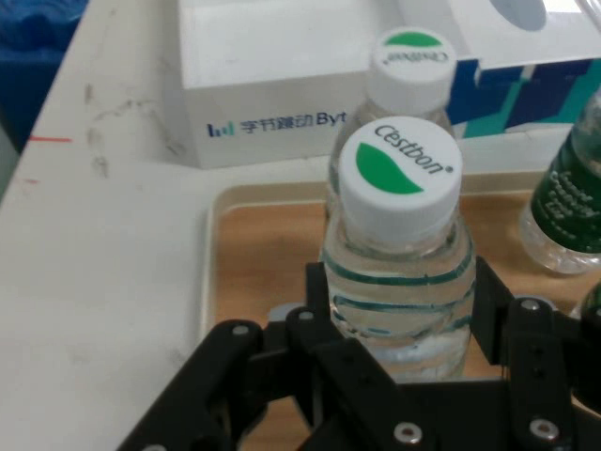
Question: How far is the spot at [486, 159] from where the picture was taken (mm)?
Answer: 436 mm

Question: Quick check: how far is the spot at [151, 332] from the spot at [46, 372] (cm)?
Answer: 6.2 cm

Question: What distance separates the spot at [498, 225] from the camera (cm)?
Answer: 39.0 cm

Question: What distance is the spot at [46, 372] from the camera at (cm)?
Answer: 33.2 cm

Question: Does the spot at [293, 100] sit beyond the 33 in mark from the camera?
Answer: nope

